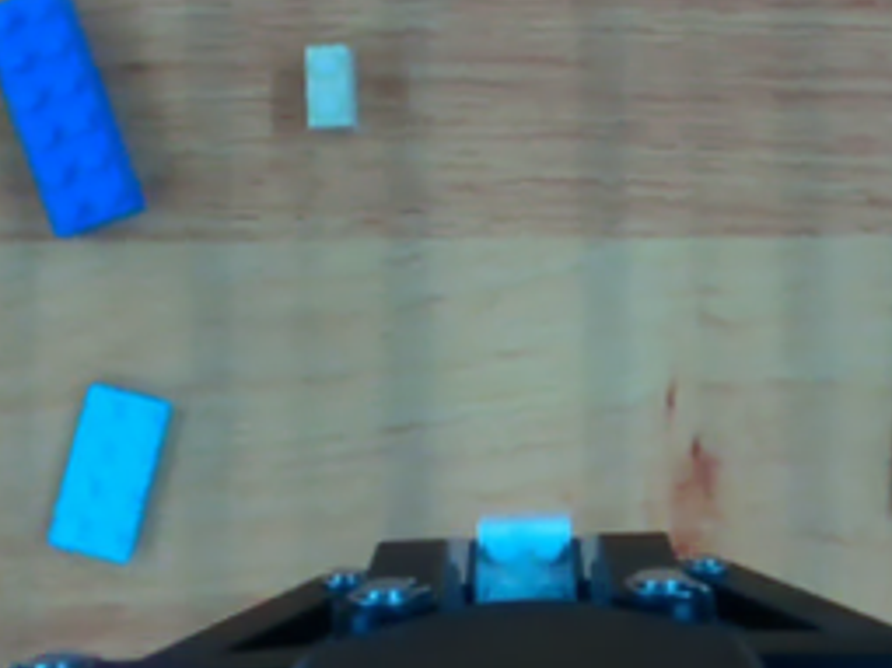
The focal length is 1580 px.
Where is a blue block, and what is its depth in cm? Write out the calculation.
Position in the image: (36, 36)
Edge pixels: (15, 126), (103, 94)
Span in pixels = sqrt((103 - 15)^2 + (126 - 94)^2) = 94 px
Real span ≈ 1.9 cm
Distance = focal length * real span / span in pixels = 1580 * 1.9 / 94 = 31.9 cm
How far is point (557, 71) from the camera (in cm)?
31.9
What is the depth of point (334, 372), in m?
0.318
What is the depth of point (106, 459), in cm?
31.5
